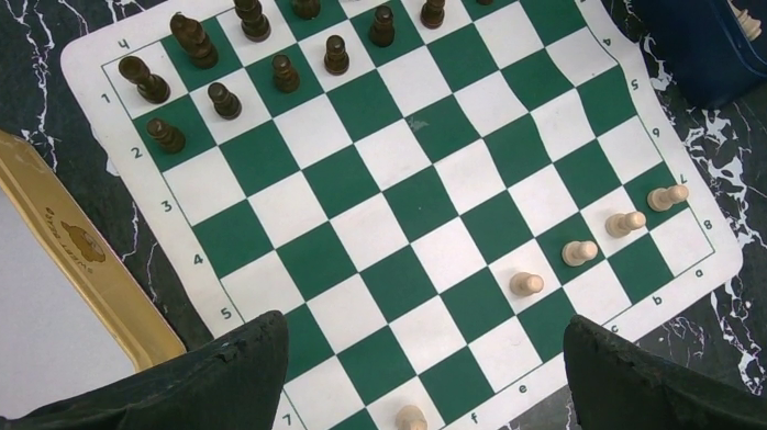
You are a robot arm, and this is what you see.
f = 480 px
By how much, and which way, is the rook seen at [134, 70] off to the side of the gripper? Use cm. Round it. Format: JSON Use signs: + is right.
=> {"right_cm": -16}
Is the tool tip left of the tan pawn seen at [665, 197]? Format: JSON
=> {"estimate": true}
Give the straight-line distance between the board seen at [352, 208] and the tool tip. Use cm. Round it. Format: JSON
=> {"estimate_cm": 17}
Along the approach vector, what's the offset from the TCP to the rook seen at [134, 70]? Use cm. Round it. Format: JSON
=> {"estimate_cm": 17}
